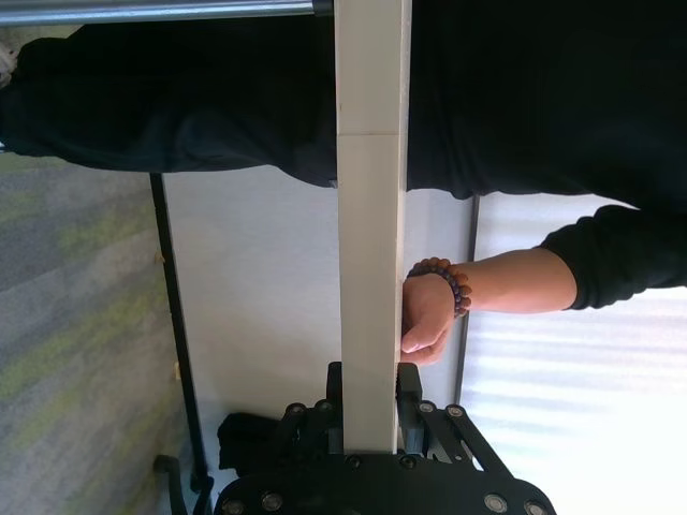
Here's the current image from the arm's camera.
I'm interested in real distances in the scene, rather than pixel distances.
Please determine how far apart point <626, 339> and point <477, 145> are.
~3.4 ft
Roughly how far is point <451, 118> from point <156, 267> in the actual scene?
Somewhere around 3.7 ft.
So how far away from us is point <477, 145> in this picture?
1.9 ft from the camera.
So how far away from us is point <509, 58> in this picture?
Maybe 1.7 ft.
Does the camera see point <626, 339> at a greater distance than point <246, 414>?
no
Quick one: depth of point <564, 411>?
Point <564, 411> sits about 4.5 ft away.
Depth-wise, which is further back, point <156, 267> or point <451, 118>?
Point <156, 267>, I'd say.
